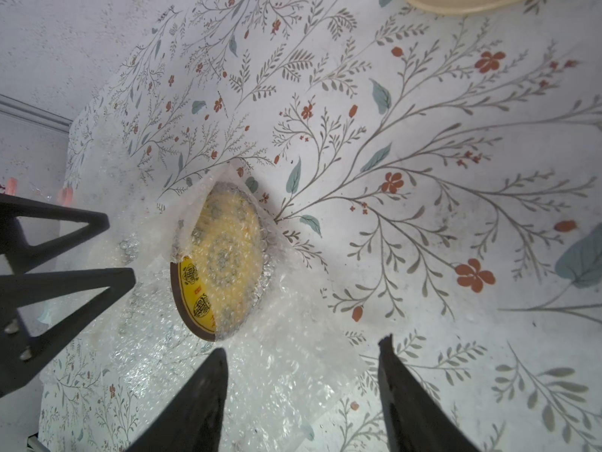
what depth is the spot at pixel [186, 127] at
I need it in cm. 35.5 cm
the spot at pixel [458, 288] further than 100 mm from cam Yes
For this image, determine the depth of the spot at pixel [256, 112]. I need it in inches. 11.0 in
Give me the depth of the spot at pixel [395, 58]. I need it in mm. 195 mm
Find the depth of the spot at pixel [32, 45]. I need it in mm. 514 mm
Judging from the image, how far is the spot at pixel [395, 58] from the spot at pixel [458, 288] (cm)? 16.5 cm
